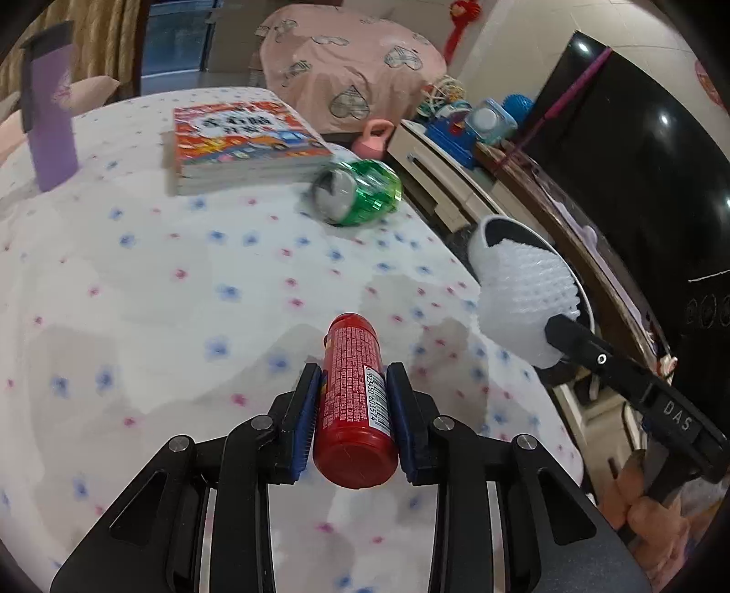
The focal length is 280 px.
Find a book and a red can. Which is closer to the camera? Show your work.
Book: at (226, 145), depth ≈ 22.9 cm
Red can: at (356, 454), depth ≈ 7.4 cm
Compare the depths: 7.4 < 22.9
Answer: red can
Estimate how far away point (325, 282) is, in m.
0.208
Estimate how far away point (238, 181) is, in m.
0.233
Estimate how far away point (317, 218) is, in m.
0.246
